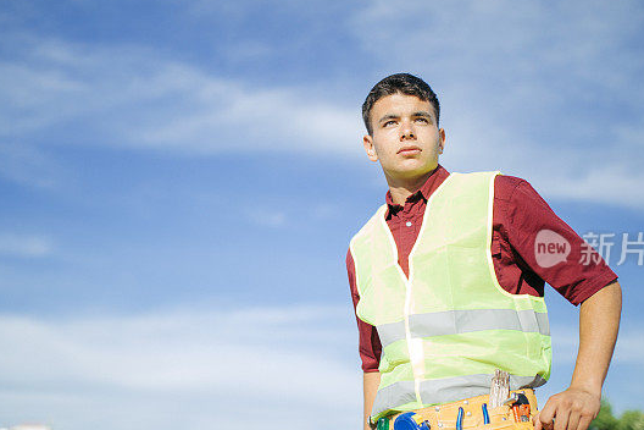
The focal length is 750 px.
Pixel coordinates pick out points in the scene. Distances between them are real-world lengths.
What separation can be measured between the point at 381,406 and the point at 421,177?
2.88ft

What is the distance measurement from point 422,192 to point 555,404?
99 cm

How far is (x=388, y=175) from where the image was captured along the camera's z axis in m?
2.96

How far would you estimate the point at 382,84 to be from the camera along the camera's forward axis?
299 centimetres

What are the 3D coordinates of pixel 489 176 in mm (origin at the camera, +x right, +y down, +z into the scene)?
(579, -132, 2612)

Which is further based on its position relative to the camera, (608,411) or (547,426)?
(608,411)

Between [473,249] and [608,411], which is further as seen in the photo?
[608,411]

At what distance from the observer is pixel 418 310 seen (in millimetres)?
2545

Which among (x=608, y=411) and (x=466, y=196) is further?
(x=608, y=411)

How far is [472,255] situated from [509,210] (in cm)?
19

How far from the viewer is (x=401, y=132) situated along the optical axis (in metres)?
2.85

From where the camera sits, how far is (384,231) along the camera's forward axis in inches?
114

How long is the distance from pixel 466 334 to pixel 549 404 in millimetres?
361

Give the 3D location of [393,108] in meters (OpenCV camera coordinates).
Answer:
(0.27, -0.41, 2.89)

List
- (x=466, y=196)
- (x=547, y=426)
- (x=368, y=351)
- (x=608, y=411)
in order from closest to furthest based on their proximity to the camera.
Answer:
1. (x=547, y=426)
2. (x=466, y=196)
3. (x=368, y=351)
4. (x=608, y=411)

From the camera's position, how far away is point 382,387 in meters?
2.65

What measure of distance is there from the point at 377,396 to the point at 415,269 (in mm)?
478

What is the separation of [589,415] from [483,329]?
422 mm

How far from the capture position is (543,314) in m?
2.51

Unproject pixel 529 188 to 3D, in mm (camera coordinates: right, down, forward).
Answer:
(705, -88, 2562)

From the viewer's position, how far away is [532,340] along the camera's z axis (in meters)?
2.42

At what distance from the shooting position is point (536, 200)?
2511mm

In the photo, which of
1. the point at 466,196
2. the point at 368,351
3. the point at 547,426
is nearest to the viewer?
the point at 547,426
